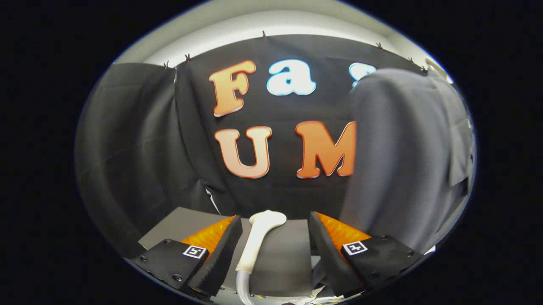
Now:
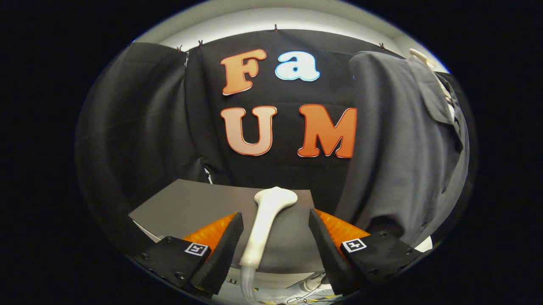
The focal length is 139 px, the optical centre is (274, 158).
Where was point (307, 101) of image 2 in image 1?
[304, 118]
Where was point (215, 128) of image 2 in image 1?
[212, 149]
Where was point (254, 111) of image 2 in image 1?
[248, 133]
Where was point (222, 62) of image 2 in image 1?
[210, 78]
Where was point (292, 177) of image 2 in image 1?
[293, 198]
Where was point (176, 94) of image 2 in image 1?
[168, 116]
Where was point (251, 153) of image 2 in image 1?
[249, 175]
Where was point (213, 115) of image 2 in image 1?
[208, 135]
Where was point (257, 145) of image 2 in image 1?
[255, 168]
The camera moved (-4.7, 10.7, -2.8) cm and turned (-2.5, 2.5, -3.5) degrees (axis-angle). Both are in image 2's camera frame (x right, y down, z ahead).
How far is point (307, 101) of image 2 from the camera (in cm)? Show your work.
Match in image 1: (304, 118)
Lens distortion: too large to triangulate
Depth by eye ≈ 68.7 cm
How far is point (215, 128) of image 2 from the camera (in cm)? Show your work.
Match in image 1: (212, 149)
Lens distortion: too large to triangulate
Depth by eye ≈ 85.9 cm
